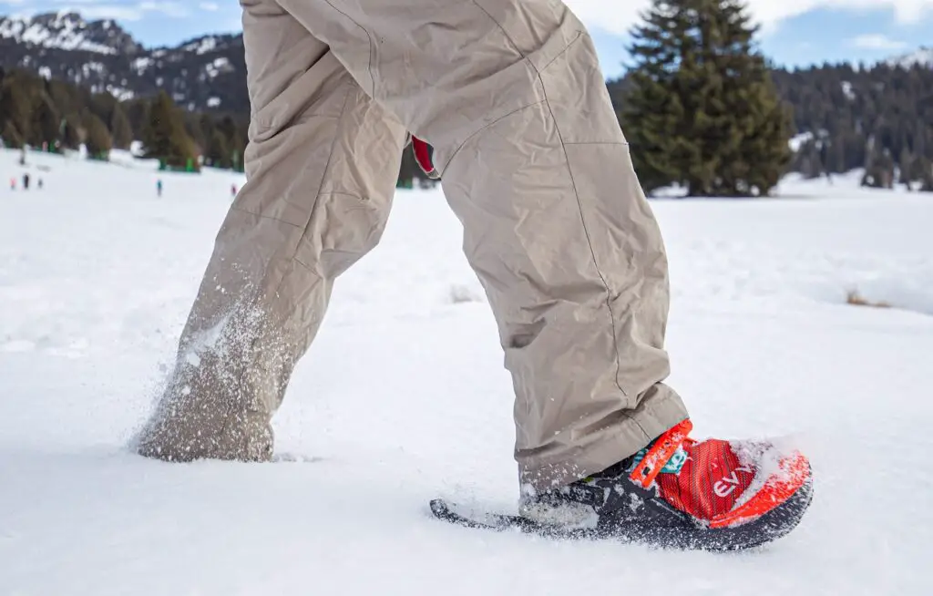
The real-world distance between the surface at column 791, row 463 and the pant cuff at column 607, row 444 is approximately 19.9 cm.
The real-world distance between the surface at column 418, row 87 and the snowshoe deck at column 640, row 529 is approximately 53.9 cm.
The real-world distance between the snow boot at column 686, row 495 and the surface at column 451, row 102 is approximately 49.5 cm.
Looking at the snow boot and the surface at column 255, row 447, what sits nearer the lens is the snow boot.
